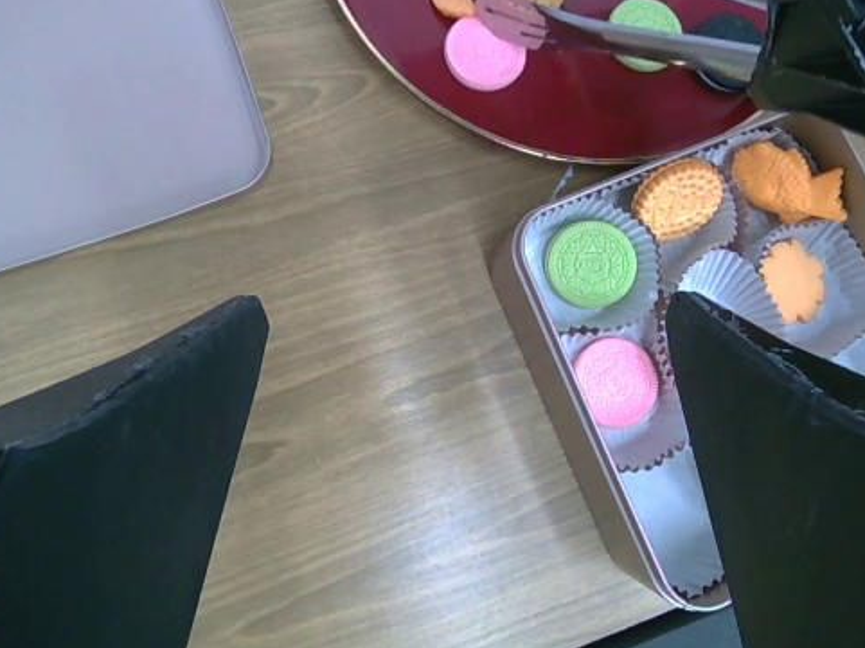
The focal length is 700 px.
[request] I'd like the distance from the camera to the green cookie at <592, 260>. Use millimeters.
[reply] I'd say 350 mm.
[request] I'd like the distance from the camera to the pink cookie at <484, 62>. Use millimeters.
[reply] I'd say 376 mm.
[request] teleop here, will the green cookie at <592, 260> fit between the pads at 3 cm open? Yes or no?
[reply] no
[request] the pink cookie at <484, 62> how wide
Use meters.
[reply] Around 0.043 m, I'd say.
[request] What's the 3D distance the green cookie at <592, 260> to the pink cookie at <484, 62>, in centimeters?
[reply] ~12.0 cm
